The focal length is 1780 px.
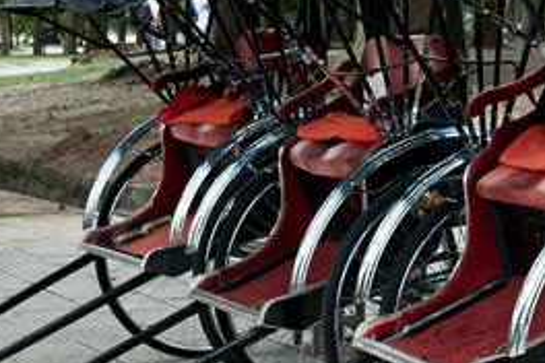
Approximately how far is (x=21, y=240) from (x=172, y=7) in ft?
15.0

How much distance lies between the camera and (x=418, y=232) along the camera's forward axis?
18.0 feet

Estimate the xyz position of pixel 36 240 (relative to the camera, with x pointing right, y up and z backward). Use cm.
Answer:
(-152, -38, -1152)

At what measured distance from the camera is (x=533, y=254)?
17.6ft

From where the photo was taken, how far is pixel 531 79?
534 centimetres

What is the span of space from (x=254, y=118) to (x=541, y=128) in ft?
6.49

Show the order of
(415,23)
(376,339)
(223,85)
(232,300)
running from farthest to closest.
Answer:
(415,23) > (223,85) > (232,300) > (376,339)

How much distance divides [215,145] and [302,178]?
754 millimetres

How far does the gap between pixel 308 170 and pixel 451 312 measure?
48.5 inches

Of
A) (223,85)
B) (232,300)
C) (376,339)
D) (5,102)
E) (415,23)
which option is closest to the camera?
(376,339)

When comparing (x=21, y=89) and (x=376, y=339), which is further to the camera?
(x=21, y=89)

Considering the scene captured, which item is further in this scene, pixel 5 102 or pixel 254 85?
pixel 5 102

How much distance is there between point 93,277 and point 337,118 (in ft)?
12.0

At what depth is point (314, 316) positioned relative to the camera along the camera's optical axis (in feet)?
19.1

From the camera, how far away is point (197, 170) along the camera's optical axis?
22.6 feet

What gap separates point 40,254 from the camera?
10808 mm

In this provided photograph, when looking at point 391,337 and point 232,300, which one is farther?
point 232,300

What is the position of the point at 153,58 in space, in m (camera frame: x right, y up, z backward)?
(-0.50, 0.52, -7.56)

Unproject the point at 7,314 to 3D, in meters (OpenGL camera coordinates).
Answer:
(-1.28, -0.65, -8.67)

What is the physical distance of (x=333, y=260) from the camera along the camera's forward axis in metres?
5.77

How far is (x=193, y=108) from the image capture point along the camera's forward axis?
7.44 meters

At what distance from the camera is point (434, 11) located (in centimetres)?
593

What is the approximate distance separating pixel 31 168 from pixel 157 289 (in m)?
6.79
